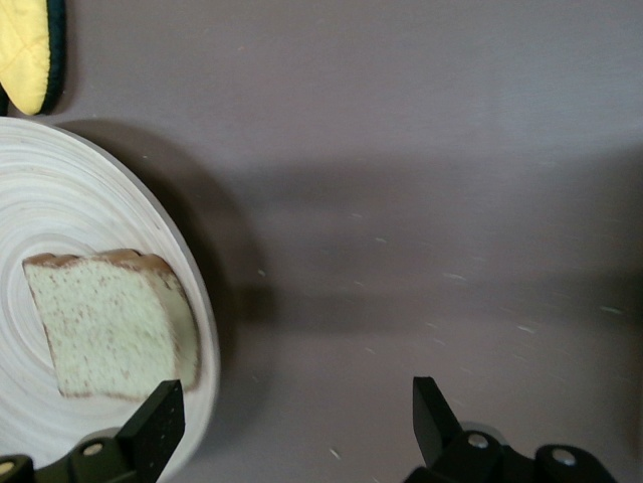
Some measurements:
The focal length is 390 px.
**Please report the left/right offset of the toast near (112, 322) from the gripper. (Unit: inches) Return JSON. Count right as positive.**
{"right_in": -5}

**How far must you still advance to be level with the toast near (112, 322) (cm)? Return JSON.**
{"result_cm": 11}

